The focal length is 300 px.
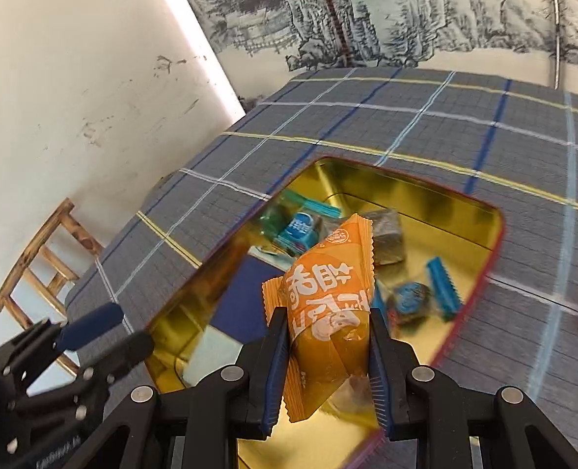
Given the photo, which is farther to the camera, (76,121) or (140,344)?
(76,121)

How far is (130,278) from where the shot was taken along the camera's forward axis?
35.5cm

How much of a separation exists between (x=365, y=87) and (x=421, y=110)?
0.478 feet

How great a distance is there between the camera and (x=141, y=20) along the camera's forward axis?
0.72 metres

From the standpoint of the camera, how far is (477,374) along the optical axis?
0.15 metres

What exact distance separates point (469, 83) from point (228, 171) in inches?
15.84

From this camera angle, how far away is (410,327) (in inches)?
7.42

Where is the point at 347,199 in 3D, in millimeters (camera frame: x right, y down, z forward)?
(57, -34, 291)

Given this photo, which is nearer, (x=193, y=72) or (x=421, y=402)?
(x=421, y=402)

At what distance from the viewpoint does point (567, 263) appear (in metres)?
0.16

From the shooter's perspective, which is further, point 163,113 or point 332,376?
point 163,113

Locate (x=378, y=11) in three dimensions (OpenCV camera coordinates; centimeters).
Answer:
(17.6, -48.8, 50.3)

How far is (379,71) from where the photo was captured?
50.5 cm

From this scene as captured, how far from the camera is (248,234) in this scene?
255mm

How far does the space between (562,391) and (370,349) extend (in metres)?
0.15

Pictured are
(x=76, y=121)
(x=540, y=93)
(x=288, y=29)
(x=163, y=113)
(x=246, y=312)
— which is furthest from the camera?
(x=163, y=113)

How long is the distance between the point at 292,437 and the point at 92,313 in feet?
0.53

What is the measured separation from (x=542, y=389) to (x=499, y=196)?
0.17 m

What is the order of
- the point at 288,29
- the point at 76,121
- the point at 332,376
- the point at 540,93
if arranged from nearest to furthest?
the point at 332,376
the point at 540,93
the point at 288,29
the point at 76,121

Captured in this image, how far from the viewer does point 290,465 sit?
0.15m

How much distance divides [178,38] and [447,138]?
97.3 cm

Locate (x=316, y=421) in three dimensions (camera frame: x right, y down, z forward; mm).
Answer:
(15, 122, 170)

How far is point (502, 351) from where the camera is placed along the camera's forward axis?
14.8 centimetres
